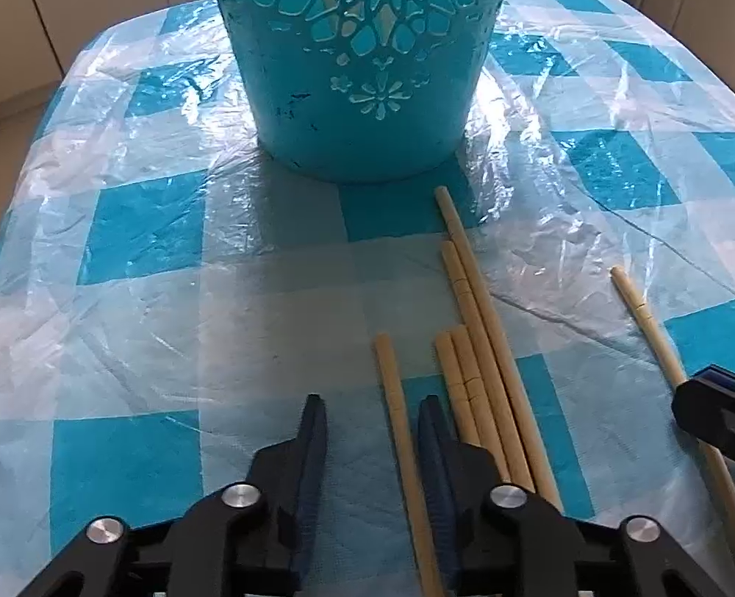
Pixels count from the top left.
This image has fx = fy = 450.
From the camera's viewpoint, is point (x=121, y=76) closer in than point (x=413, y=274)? no
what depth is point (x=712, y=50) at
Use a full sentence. Measured from the camera, point (x=712, y=50) is 61.4 cm away.
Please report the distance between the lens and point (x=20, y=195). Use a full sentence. In camera coordinates, point (x=20, y=195) has a depth of 18.3 cm.
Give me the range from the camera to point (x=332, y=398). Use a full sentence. Point (x=332, y=398) has a depth from the camera of 13.4 cm.
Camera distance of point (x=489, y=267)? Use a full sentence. The depth at point (x=489, y=267) is 16.1 cm.
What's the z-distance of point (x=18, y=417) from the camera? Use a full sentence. From where the picture was taken, point (x=18, y=417) is about 12.3 cm away.
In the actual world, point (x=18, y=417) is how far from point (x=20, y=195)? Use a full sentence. distance from point (x=18, y=417) to point (x=20, y=195) is roughly 12.8 cm
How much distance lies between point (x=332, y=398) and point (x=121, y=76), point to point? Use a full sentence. The 3D distance between point (x=332, y=398) and point (x=121, y=76) comes to 25.8 cm.
